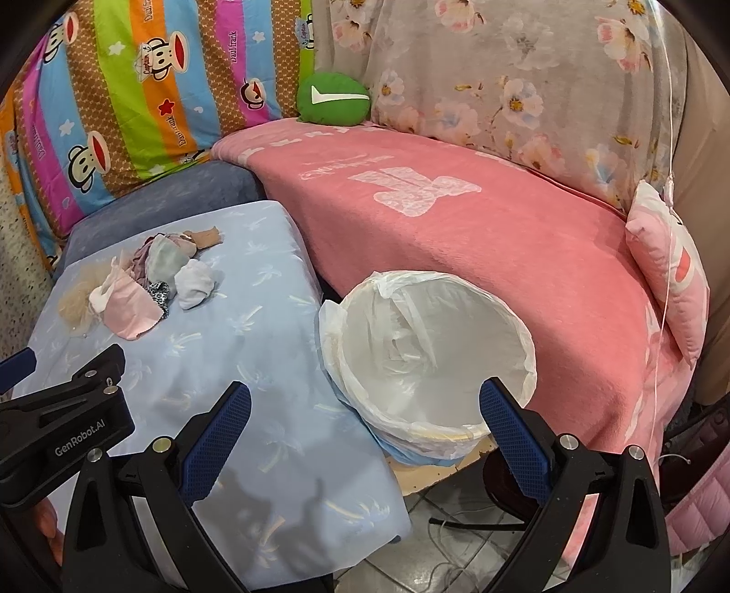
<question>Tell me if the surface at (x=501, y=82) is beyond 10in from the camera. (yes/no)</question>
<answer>yes</answer>
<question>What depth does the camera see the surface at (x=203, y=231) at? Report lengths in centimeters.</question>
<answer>The surface at (x=203, y=231) sits 46.3cm from the camera.</answer>
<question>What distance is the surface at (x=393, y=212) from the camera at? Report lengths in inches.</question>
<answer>The camera is separated from the surface at (x=393, y=212) by 18.7in.</answer>
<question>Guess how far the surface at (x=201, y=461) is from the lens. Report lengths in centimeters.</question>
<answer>Relative to the camera, the surface at (x=201, y=461) sits at a depth of 6.6cm.</answer>
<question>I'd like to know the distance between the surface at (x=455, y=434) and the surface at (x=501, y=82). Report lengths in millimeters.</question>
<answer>The surface at (x=501, y=82) lies at a distance from the surface at (x=455, y=434) of about 1008mm.</answer>
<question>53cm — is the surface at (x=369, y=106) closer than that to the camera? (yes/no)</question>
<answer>no</answer>
